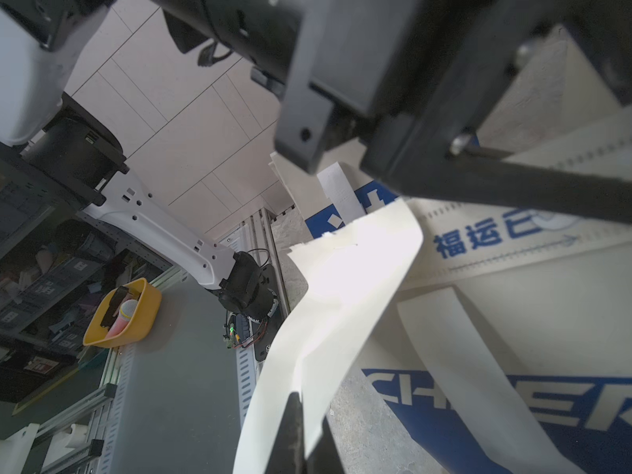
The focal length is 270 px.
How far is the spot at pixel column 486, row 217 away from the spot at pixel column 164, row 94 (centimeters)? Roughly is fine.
roughly 66cm

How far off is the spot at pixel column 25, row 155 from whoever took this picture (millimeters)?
Depth: 255mm.

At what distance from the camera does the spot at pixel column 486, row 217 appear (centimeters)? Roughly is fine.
10cm or so.

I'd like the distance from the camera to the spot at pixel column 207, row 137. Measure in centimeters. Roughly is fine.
Looks like 63cm.

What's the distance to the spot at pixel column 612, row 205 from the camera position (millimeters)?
77mm.

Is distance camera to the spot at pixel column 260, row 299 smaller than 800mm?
yes

